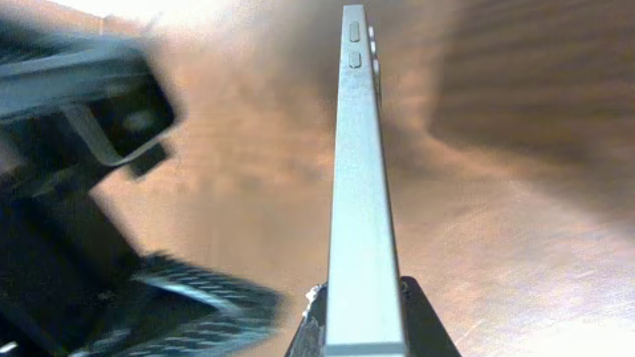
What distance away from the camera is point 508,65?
0.190m

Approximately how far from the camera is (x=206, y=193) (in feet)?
1.379

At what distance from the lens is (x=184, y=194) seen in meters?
0.459

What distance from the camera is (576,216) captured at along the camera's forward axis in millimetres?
161

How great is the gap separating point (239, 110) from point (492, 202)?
259mm

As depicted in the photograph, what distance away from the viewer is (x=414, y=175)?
0.743 feet

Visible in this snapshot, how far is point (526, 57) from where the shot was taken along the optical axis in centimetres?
18.3

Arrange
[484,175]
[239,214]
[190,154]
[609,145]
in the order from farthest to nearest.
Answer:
1. [190,154]
2. [239,214]
3. [484,175]
4. [609,145]

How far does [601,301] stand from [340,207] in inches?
4.93

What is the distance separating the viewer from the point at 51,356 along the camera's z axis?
0.161m

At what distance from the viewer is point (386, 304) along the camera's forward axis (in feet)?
0.228

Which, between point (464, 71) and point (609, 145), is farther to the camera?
point (464, 71)

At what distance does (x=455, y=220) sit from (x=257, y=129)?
0.204 m

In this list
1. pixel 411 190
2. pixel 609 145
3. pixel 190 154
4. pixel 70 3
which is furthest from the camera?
pixel 70 3

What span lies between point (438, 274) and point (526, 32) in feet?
0.396

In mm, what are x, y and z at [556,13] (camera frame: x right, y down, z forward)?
(103, -71, 175)

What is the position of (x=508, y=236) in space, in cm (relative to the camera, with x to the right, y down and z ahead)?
(8.3, 2.5, 18.2)

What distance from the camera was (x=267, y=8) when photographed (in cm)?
37.3

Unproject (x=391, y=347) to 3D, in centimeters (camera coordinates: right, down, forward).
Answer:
(1.2, 2.6, 6.7)

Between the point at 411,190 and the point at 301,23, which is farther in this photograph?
the point at 301,23

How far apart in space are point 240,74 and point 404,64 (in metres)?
0.198

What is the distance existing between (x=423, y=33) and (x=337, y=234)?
18.4 cm

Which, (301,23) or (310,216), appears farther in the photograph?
(301,23)
